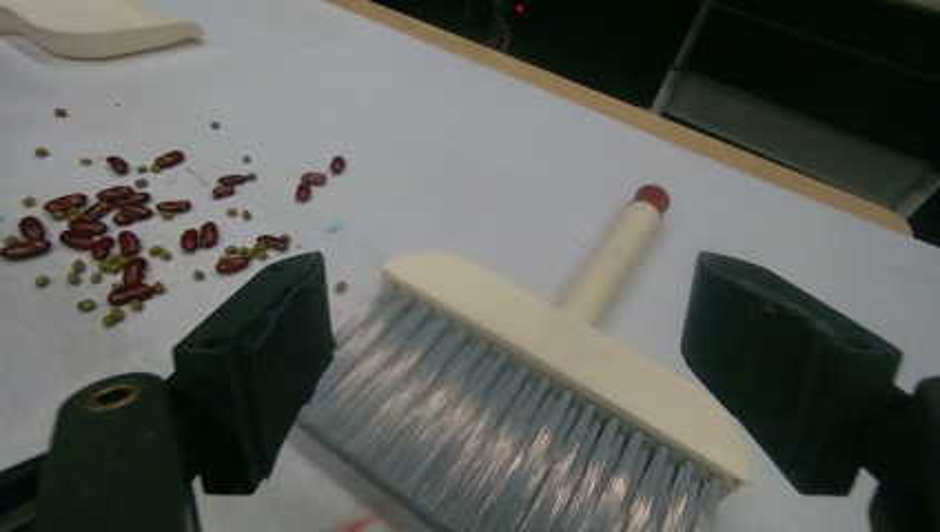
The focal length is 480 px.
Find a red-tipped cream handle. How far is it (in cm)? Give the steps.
Pixel: (593, 291)
Opposite edges: (602, 243), (635, 265)
Span in pixels = sqrt((635 - 602)^2 + (265 - 243)^2) = 40 px
True span ≈ 2.2 cm
Distance = focal length * true span / span in pixels = 480 * 2.2 / 40 = 26.4 cm
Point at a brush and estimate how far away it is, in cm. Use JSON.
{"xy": [519, 426], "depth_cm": 17.2}
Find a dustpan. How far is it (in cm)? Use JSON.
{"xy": [111, 36], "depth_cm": 33.6}
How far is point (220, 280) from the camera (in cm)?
21.6
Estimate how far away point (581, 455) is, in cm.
16.7
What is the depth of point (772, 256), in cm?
31.2
